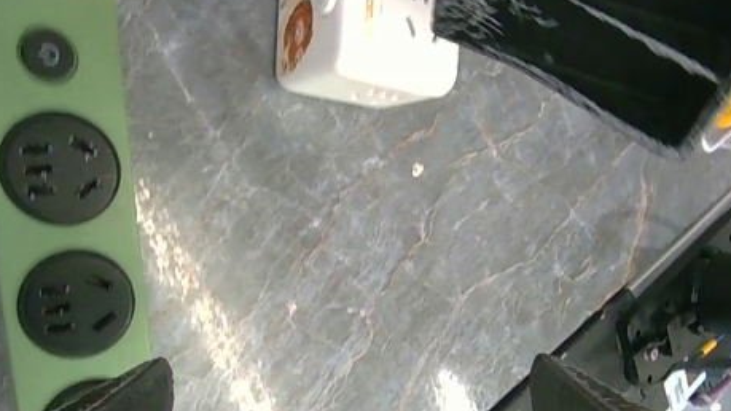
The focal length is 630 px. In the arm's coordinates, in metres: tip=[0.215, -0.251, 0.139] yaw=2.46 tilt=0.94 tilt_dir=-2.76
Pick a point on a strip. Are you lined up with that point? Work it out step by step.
Strip: pixel (62, 222)
Going straight down, the gripper lands at: (175, 309)
Gap right in the picture ≈ -0.047 m
Gap up in the picture ≈ 0.035 m
Picture right, in the arm's axes = (cos(yaw), sin(yaw)) = (cos(2.46), sin(2.46)) = (-0.777, 0.630)
Picture up, in the arm's axes = (-sin(yaw), cos(yaw)) = (-0.630, -0.777)
Move = gap right × picture right + gap up × picture up = -0.047 × (-0.777, 0.630) + 0.035 × (-0.630, -0.777) = (0.014, -0.057) m
Target = tip + move = (0.215, -0.251) + (0.014, -0.057) = (0.229, -0.308) m
Distance to move = √(0.014² + (-0.057)²) = 0.059 m
Lined up (within 0.02 m)? 0.059 ≥ 0.02, so no
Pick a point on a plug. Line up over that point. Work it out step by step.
Plug: pixel (363, 15)
Going straight down, the gripper lands at: (175, 309)
Gap right in the picture ≈ 0.053 m
Gap up in the picture ≈ 0.110 m
Picture right, in the arm's axes = (cos(yaw), sin(yaw)) = (cos(2.46), sin(2.46)) = (-0.777, 0.630)
Picture up, in the arm's axes = (-sin(yaw), cos(yaw)) = (-0.630, -0.777)
Move = gap right × picture right + gap up × picture up = 0.053 × (-0.777, 0.630) + 0.110 × (-0.630, -0.777) = (-0.110, -0.052) m
Target = tip + move = (0.215, -0.251) + (-0.110, -0.052) = (0.105, -0.303) m
Distance to move = √((-0.110)² + (-0.052)²) = 0.122 m
Already lined up (within 0.02 m)? 0.122 ≥ 0.02, so no
